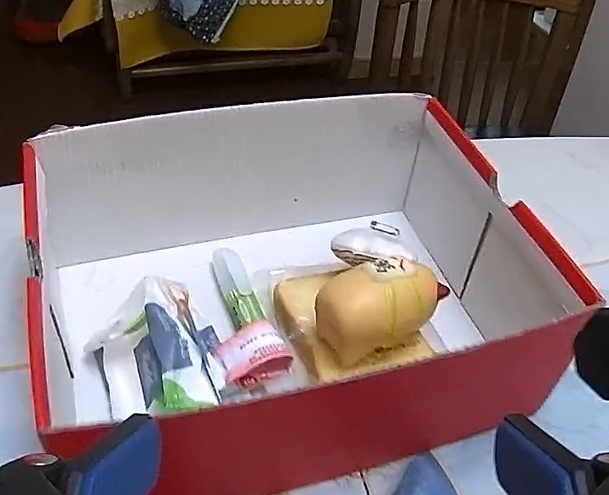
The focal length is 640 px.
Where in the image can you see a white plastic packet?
(157, 351)

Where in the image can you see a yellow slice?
(360, 365)

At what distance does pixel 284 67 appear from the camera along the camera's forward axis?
2159mm

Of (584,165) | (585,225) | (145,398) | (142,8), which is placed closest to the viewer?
(145,398)

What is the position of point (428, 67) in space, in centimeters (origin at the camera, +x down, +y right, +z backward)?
(-33.8, 22.9, -114.7)

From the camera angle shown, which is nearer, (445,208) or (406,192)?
(445,208)

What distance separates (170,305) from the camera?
34.8 centimetres

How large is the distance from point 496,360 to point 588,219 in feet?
1.009

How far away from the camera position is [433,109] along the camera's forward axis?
0.437 metres

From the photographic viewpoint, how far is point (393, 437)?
318mm

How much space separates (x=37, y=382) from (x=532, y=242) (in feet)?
0.893

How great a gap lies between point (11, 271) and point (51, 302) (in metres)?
0.119

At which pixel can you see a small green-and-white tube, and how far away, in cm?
[238, 287], 40.9 cm

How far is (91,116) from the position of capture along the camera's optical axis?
1.892 meters

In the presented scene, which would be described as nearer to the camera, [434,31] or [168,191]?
[168,191]

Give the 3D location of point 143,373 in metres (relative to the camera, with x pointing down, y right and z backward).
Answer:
(0.067, -0.087, -0.331)

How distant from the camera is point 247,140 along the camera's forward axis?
1.374 feet

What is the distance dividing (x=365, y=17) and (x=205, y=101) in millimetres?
622

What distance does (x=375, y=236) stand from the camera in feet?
1.293

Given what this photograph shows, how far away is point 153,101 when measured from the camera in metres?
1.940
